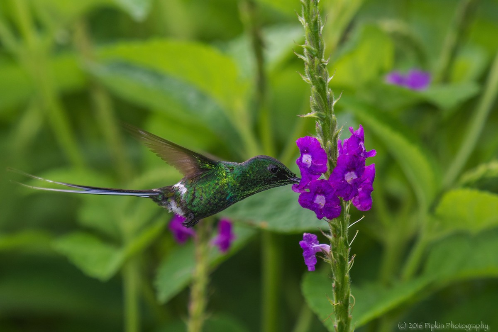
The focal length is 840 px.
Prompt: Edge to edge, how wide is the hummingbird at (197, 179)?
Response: Approx. 24 millimetres.

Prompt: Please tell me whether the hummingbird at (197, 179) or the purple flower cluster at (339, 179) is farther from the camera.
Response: The hummingbird.

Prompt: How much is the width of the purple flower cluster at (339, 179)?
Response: Approx. 27 millimetres.

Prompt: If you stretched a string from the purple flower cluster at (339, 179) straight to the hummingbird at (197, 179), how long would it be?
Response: Approx. 69 millimetres.

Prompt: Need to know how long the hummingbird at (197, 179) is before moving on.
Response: Approx. 96 millimetres.

